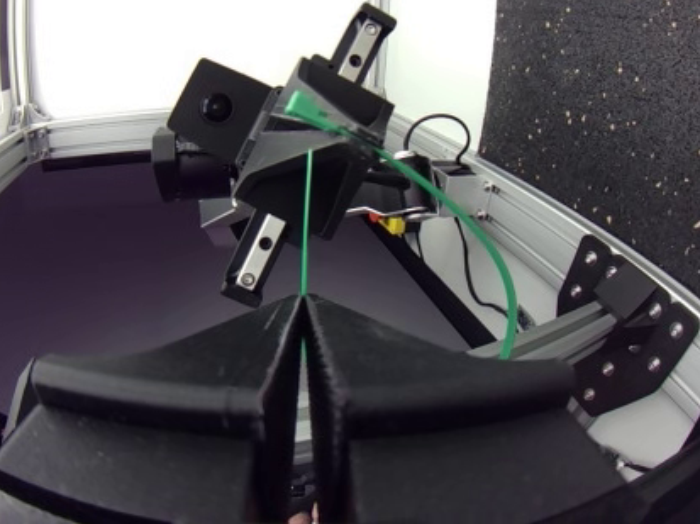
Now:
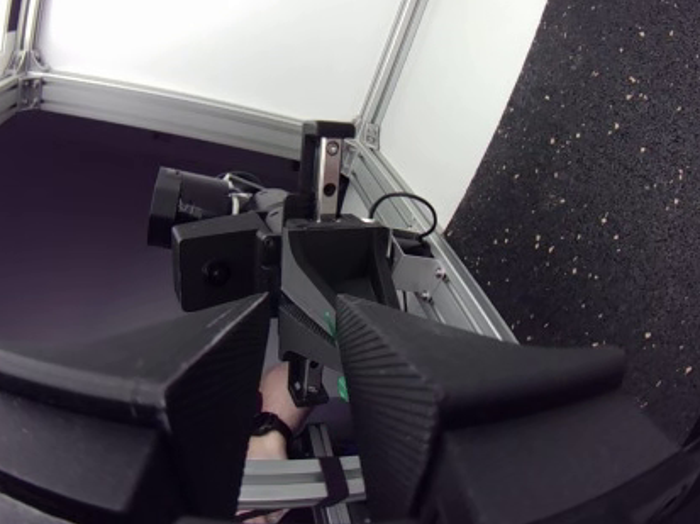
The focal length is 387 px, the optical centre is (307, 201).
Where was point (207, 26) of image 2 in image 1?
[194, 36]
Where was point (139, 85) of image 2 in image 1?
[143, 110]
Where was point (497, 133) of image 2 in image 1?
[496, 41]
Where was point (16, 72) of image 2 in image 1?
[19, 126]
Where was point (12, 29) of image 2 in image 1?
[6, 87]
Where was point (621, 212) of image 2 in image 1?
[632, 56]
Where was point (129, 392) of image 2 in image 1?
on the gripper
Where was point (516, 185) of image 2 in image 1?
[530, 78]
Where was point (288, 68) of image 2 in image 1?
[282, 56]
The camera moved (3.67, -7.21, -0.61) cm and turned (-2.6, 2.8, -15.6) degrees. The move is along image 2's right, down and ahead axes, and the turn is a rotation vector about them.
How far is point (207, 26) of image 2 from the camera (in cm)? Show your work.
Match in image 1: (194, 36)
Lens distortion: too large to triangulate
Depth ≈ 67.9 cm
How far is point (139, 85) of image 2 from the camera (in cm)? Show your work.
Match in image 1: (143, 110)
Lens distortion: too large to triangulate
Depth ≈ 70.5 cm
